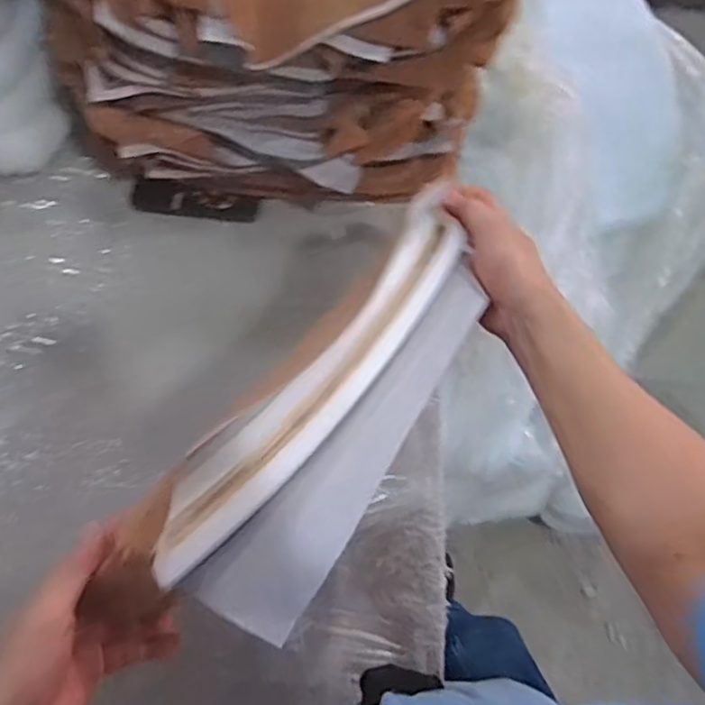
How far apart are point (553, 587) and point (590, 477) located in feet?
3.246

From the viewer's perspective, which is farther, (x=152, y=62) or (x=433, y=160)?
(x=433, y=160)

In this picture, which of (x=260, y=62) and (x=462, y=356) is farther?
(x=462, y=356)

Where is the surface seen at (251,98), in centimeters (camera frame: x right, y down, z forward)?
(-10.8, -27.0, 67.8)

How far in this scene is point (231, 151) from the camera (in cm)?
71.2

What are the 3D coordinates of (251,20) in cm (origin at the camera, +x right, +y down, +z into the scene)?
(-9.5, -31.5, 60.6)

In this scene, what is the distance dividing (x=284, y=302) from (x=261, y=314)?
31 mm

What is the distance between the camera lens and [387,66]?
0.624m

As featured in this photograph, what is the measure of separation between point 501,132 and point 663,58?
1.509ft

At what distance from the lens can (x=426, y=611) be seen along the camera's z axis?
0.648 metres

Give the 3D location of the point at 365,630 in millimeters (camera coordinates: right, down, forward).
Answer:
(13, 277, 636)

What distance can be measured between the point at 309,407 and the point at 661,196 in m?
0.999

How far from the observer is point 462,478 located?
116.0 centimetres

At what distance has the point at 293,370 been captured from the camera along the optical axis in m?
0.495

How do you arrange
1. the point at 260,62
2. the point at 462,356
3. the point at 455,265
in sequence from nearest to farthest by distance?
the point at 455,265, the point at 260,62, the point at 462,356

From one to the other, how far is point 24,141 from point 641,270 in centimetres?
104.9

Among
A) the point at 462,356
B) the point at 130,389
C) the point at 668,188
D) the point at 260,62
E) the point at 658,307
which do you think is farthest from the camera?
the point at 658,307

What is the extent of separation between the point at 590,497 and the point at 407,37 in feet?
1.469

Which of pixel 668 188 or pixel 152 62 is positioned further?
pixel 668 188

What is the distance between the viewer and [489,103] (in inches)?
41.67

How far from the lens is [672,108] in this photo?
1.212 metres

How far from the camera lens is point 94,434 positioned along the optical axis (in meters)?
0.709

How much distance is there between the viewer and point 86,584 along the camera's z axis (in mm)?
399
